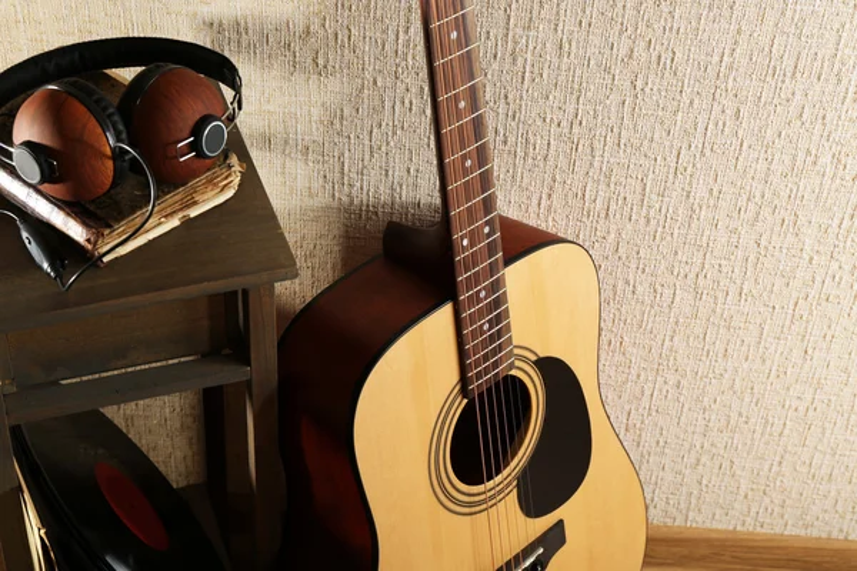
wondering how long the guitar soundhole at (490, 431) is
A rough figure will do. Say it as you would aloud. Ten centimetres
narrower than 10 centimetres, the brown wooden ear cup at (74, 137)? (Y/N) Y
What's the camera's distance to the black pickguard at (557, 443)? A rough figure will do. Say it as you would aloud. One hundred twenty-two centimetres
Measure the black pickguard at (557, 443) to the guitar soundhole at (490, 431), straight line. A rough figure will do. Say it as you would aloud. Seven centimetres
